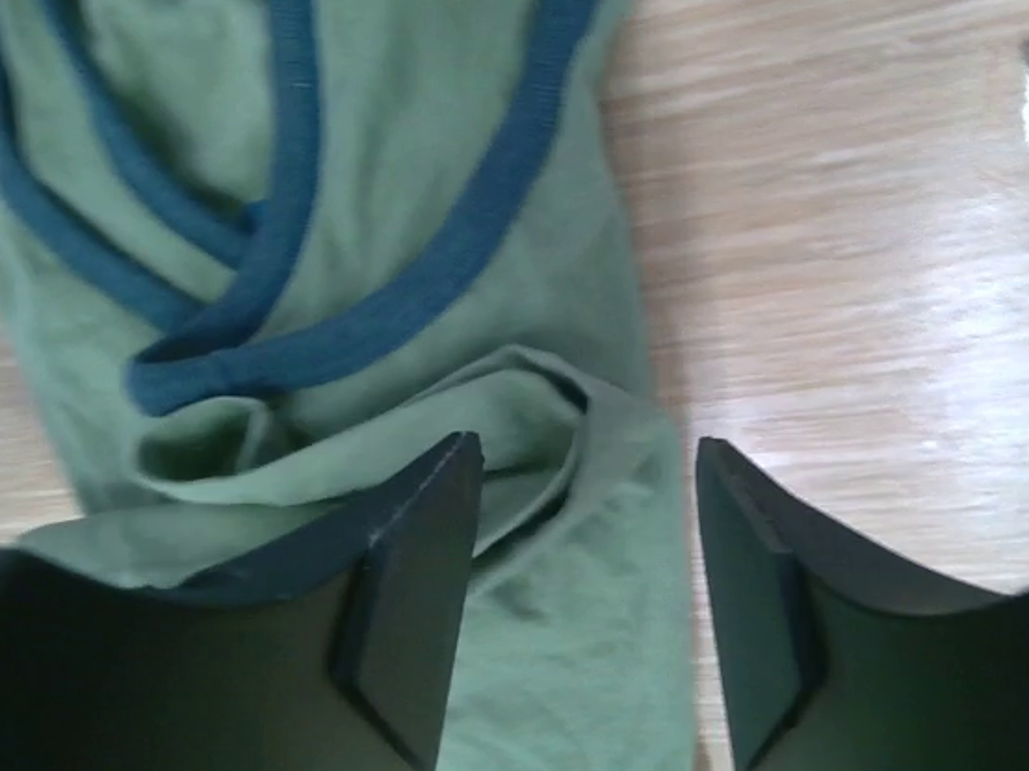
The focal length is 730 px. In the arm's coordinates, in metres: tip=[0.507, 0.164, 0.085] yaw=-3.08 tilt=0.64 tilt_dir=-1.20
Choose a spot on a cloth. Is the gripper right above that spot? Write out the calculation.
Cloth: at (316, 238)
Going straight down, the gripper lands at: (623, 389)
Gap right in the image: about -0.088 m
Gap up in the image: about 0.036 m
Image right, in the arm's axes = (cos(yaw), sin(yaw)) = (cos(-3.08), sin(-3.08)) = (-0.998, -0.062)
Image up, in the arm's axes = (-sin(yaw), cos(yaw)) = (0.062, -0.998)
Move = gap right * image right + gap up * image up = -0.088 * (-0.998, -0.062) + 0.036 * (0.062, -0.998) = (0.090, -0.030) m
Target = tip + move = (0.507, 0.164) + (0.090, -0.030) = (0.597, 0.134) m
Distance to move = sqrt(0.090^2 + (-0.030)^2) = 0.095 m
Lined up (within 0.02 m)? 0.095 >= 0.02, so no
